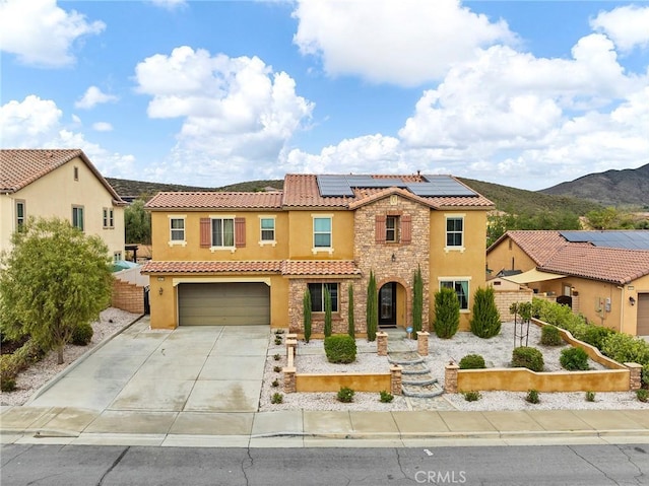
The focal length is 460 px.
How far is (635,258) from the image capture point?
22.5 meters

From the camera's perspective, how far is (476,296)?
20.2 meters

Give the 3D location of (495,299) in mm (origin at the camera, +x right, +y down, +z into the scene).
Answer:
(8250, 2750, 22037)

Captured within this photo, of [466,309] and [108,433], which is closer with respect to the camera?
[108,433]

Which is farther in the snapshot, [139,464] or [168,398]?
[168,398]

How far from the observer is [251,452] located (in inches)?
418

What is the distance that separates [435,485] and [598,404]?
23.3ft

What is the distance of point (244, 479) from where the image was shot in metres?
9.47

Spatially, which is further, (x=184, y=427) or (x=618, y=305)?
(x=618, y=305)

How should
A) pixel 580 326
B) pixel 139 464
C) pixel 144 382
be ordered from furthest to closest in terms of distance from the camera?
pixel 580 326 > pixel 144 382 > pixel 139 464

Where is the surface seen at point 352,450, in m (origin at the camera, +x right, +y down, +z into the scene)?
(0.67, 4.91, 10.76)

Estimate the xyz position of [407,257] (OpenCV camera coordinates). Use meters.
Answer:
(3.63, 0.62, 19.89)

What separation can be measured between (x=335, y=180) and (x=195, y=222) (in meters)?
7.34

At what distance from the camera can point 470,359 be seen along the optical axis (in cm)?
1506

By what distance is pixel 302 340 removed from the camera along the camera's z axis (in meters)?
19.5

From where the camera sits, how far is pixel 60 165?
25.7 metres

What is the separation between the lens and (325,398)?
1349cm

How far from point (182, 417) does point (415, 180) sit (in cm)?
1664

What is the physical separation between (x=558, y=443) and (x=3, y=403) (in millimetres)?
14810

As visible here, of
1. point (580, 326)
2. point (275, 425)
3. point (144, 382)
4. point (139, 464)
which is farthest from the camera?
point (580, 326)

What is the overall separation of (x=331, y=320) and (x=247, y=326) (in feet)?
15.0

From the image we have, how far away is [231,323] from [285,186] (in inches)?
288

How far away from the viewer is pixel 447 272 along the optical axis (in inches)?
821
